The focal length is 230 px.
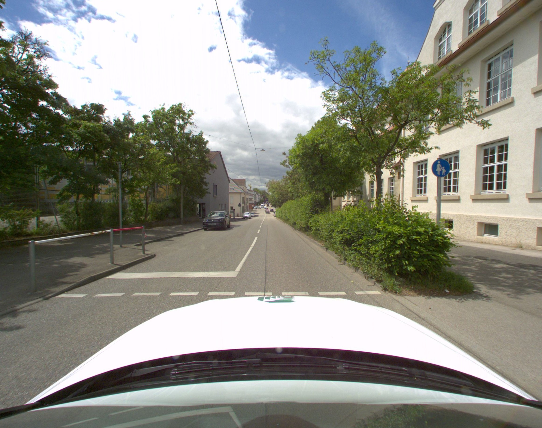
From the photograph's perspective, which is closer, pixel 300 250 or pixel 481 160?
pixel 300 250

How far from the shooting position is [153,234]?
13.9m

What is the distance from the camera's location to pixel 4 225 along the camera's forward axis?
30.9ft

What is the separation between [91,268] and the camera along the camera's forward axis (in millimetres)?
5740

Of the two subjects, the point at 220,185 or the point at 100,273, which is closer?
the point at 100,273

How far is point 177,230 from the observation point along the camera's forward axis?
1674 centimetres

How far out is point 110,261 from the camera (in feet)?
21.2

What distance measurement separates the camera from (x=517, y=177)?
9.18 m

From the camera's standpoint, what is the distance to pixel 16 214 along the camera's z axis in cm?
938

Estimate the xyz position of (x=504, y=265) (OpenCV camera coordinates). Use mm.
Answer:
(6404, 1384, 6189)

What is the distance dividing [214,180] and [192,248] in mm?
32859

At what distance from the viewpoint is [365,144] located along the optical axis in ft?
18.8

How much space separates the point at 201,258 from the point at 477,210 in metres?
12.9

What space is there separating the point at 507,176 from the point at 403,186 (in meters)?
7.26

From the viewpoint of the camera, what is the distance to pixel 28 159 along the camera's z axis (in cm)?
863

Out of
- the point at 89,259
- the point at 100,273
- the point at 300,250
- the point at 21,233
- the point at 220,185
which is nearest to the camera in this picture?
the point at 100,273

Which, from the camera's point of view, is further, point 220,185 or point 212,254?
point 220,185

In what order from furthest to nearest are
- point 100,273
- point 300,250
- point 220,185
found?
point 220,185
point 300,250
point 100,273

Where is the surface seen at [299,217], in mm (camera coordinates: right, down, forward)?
(1983, 227, 15652)

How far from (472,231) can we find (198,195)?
28565mm

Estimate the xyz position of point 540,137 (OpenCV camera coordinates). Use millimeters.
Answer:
(10331, -2911, 8565)

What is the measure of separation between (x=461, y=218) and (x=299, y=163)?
8.98 metres

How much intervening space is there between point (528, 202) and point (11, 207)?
20.1m
